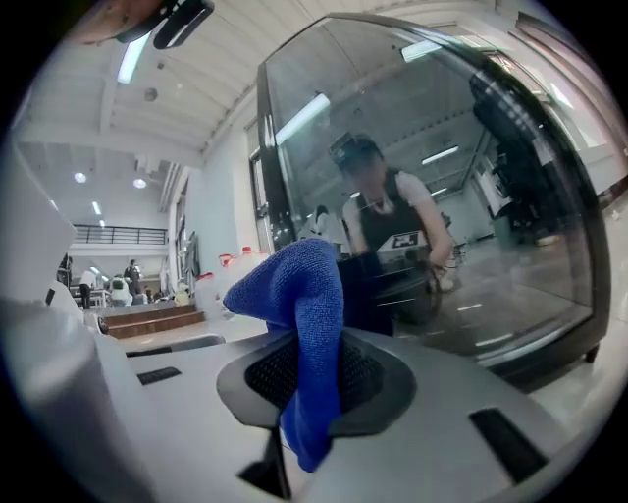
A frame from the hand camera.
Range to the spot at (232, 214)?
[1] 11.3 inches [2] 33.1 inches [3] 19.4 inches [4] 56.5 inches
[4] 56.5 inches
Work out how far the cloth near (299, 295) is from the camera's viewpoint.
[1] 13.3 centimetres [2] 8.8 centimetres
[2] 8.8 centimetres
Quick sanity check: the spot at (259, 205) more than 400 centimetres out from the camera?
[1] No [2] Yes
[1] No
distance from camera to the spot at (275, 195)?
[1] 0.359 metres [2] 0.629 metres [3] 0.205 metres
[3] 0.205 metres
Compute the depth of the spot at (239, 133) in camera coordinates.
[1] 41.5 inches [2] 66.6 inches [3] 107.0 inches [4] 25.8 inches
[2] 66.6 inches
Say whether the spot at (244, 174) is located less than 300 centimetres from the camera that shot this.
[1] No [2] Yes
[2] Yes
